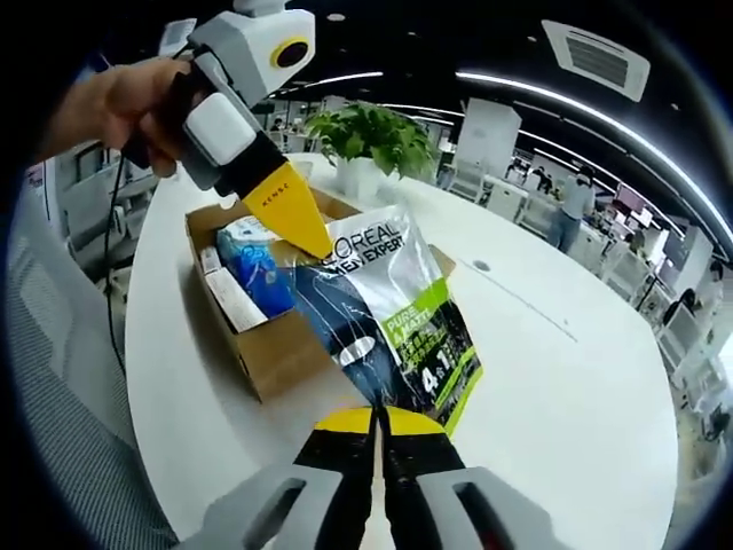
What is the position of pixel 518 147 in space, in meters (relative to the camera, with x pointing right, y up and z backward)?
(3.683, 3.873, -4.745)

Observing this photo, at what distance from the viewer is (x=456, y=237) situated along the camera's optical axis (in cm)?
57.0

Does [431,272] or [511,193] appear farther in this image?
[511,193]

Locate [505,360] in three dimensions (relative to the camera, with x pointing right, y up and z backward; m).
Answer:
(0.162, -0.085, -0.270)

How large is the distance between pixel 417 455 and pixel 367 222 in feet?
0.374

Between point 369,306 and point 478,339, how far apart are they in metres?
0.225

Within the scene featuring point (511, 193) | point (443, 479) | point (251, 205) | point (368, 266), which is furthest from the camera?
point (511, 193)

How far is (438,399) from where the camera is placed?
13.3 centimetres

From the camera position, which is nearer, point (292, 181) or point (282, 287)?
point (292, 181)

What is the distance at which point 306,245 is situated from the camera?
0.342 ft

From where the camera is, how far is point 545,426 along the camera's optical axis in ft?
0.632

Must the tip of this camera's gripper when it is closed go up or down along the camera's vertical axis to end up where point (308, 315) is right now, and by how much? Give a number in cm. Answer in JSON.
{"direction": "up", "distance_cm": 4.6}

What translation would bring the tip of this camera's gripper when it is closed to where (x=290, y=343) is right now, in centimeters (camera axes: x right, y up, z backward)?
(-7.5, 1.9, -3.8)

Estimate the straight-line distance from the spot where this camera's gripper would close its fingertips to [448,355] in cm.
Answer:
4.2

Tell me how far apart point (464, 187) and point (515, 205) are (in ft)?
2.591

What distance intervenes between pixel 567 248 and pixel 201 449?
10.305ft

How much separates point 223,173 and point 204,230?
11.99 inches

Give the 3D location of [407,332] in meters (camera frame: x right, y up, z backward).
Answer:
(0.016, -0.021, -0.131)

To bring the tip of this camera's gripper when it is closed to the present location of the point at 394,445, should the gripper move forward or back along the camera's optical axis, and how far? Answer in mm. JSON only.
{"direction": "back", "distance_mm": 56}

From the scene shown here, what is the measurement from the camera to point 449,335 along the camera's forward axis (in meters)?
0.154

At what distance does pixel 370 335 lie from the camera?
0.118 meters

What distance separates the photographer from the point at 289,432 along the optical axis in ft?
0.543

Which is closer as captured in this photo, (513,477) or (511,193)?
(513,477)

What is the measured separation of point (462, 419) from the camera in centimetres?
19.9

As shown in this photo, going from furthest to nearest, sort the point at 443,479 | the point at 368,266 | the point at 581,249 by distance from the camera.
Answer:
1. the point at 581,249
2. the point at 368,266
3. the point at 443,479

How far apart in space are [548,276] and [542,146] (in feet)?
20.936

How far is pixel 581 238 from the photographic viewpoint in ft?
6.801
